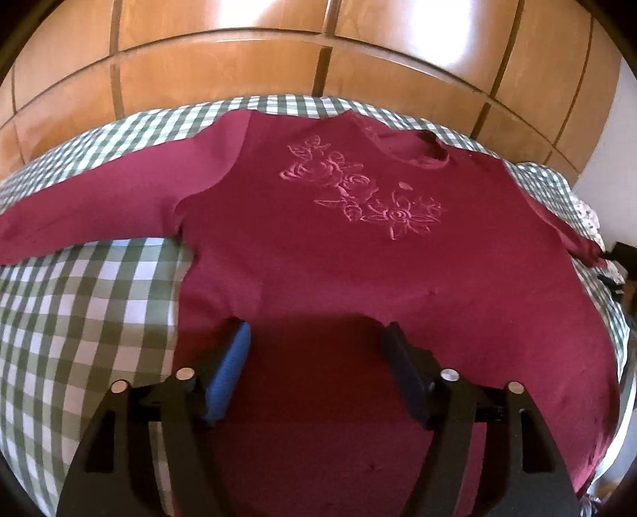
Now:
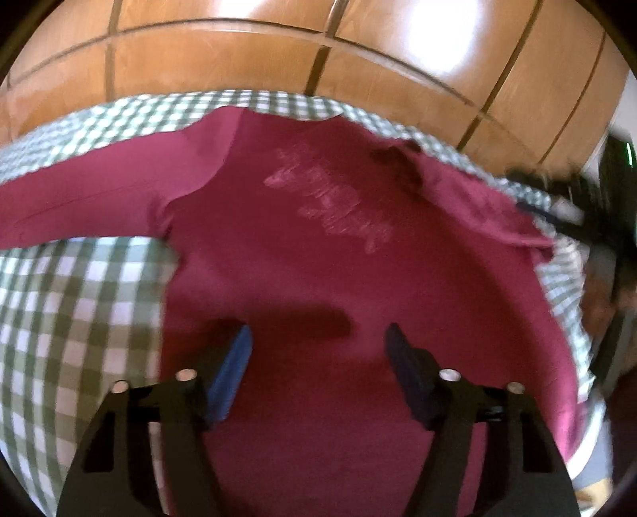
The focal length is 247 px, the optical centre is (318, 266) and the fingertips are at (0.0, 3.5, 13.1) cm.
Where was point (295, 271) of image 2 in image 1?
[313, 261]
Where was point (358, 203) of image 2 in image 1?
[376, 191]
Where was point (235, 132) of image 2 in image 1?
[245, 133]
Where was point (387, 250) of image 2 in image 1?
[408, 235]
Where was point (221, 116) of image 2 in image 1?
[230, 120]
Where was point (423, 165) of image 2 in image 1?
[438, 153]
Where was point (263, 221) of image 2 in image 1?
[278, 214]
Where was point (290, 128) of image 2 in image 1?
[300, 126]
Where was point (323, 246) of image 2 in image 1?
[340, 235]
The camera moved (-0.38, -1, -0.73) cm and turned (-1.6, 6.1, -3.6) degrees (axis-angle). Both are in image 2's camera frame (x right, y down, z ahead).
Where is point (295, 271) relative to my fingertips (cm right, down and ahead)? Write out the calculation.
Same point in image 1: (313, 261)
Lens distortion: small
With the camera's turn undone = (313, 261) rotated by (1.6, -6.1, 3.6) degrees = (287, 253)
Parallax in y = 253 - 271 = -18 px
Pixels from centre = 253 - 266 = -13 px
Depth = (focal length * move down - pixels from centre * move ahead) / parallax = (247 * (-1) - (-13) * (-0.73)) / (-18) = (-247 - 9.49) / (-18) = -256.49 / (-18) = 14.2 cm
Right of the camera = (x - centre x) * depth / focal length = (295 - 318) * 14.2 / 247 = -1.3 cm
Down from the camera = (y - centre y) * depth / focal length = (271 - 266) * 14.2 / 247 = 0.3 cm
From the fingertips = (right, down, depth) - fingertips = (-1.3, 0.3, 14.2) - (0.0, 3.5, 13.1) = (-1.3, -3.2, 1.1) cm
If I closed now, would that point be between the fingertips? no
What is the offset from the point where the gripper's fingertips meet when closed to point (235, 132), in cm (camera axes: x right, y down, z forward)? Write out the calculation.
Same point in image 1: (245, 133)
Lens distortion: noticeable, but triangulation still works here
With the camera's turn undone = (245, 133) rotated by (1.6, -6.1, 3.6) degrees = (223, 113)
Parallax in y = 113 - 132 = -19 px
Pixels from centre = 113 - 266 = -153 px
Depth = (focal length * move down - pixels from centre * move ahead) / parallax = (247 * (-1) - (-153) * (-0.73)) / (-19) = (-247 - 111.69) / (-19) = -358.69 / (-19) = 18.9 cm
Right of the camera ~ -7.5 cm
Down from the camera ~ -12.1 cm
From the fingertips = (right, down, depth) - fingertips = (-7.5, -12.1, 18.9) - (0.0, 3.5, 13.1) = (-7.5, -15.6, 5.8) cm
If I closed now, would that point be between the fingertips? no
